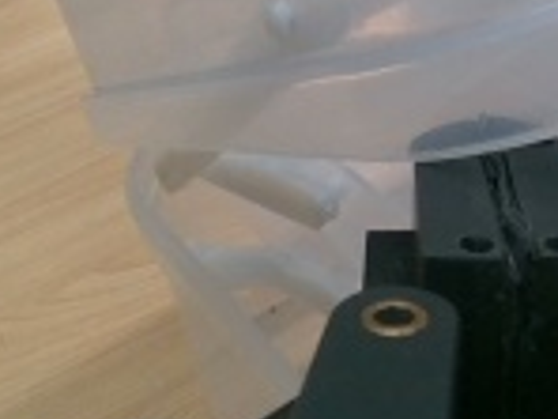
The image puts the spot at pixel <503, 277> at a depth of 8.1 centimetres.
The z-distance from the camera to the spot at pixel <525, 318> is 8.2 centimetres.
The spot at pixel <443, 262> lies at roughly 8.2 centimetres from the camera.
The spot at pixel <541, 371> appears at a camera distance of 8.2 centimetres.
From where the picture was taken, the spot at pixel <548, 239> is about 8.2 centimetres away.
